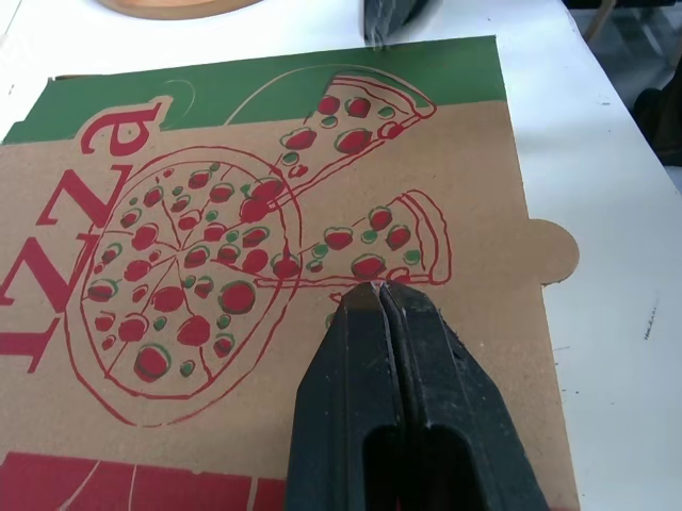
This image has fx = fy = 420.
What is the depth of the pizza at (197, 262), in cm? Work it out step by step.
Actual size ≈ 9.0 cm
Edge pixels: (115, 414), (255, 156)
Size in pixels = √((255 − 115)² + (414 − 156)²) = 294 px
Depth = focal length × actual size ÷ size in pixels = 420 × 9.0 ÷ 294 = 12.9 cm
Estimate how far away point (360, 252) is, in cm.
11.6
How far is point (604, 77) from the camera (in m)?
0.157
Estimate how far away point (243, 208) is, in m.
0.136
